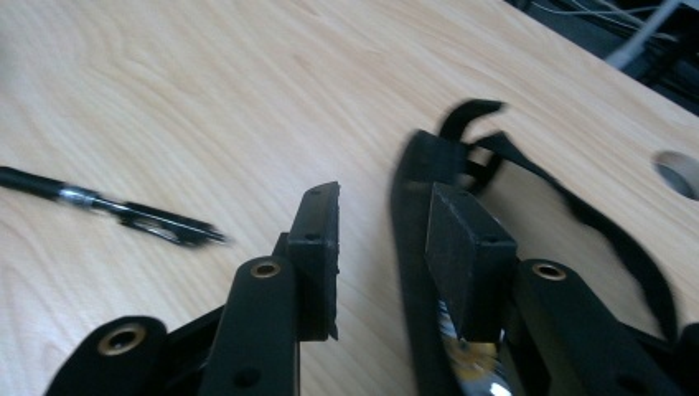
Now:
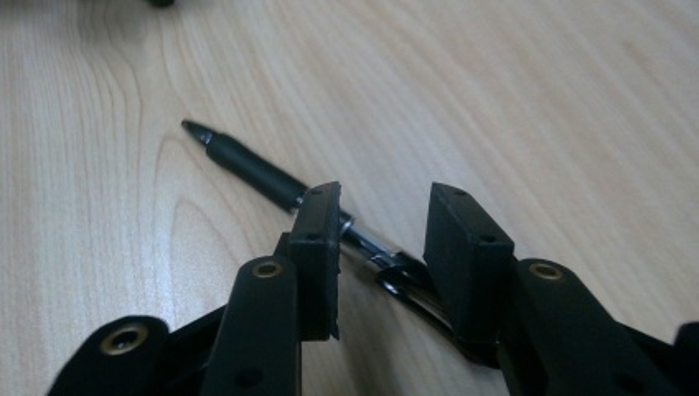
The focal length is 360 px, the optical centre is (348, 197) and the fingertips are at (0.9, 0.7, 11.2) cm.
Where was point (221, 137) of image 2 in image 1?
[3, 168]
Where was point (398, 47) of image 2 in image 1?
[136, 89]
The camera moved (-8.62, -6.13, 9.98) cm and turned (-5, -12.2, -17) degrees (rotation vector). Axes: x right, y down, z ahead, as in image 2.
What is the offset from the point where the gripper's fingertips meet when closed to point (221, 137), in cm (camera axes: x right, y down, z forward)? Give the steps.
Match in image 1: (3, 168)
Lens distortion: small
With the camera's turn undone = (3, 168) rotated by (5, 12.2, 17) degrees = (144, 67)
Shift in x = 144 - 221 = -77 px
Pixels from centre = 144 - 348 = -204 px
Depth = (focal length × move right - pixels from centre × move ahead) / shift = (360 × (-8.62) - (-204) × 9.98) / (-77) = (-3103.2 - (-2035.92)) / (-77) = -1067.28 / (-77) = 13.9 cm
Right of the camera = (x - centre x) × depth / focal length = (221 - 348) × 13.9 / 360 = -4.9 cm
Down from the camera = (y - centre y) × depth / focal length = (137 - 197) × 13.9 / 360 = -2.3 cm
From the fingertips = (right, down, depth) - fingertips = (-4.9, -2.3, 13.9) - (0.9, 0.7, 11.2) = (-5.8, -3.0, 2.7) cm
Would the fingertips close on that exact spot? no
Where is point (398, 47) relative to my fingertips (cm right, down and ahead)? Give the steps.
Match in image 1: (136, 89)
Lens distortion: small
With the camera's turn undone = (136, 89) rotated by (5, 12.2, 17) degrees = (264, 21)
Shift in x = 264 - 398 = -134 px
Pixels from centre = 264 - 348 = -84 px
Depth = (focal length × move right - pixels from centre × move ahead) / shift = (360 × (-8.62) - (-84) × 9.98) / (-134) = (-3103.2 - (-838.32)) / (-134) = -2264.88 / (-134) = 16.9 cm
Right of the camera = (x - centre x) × depth / focal length = (398 - 348) × 16.9 / 360 = 2.3 cm
Down from the camera = (y - centre y) × depth / focal length = (47 - 197) × 16.9 / 360 = -7.0 cm
From the fingertips = (right, down, depth) - fingertips = (2.3, -7.0, 16.9) - (0.9, 0.7, 11.2) = (1.4, -7.7, 5.7) cm
Would the fingertips close on that exact spot? no
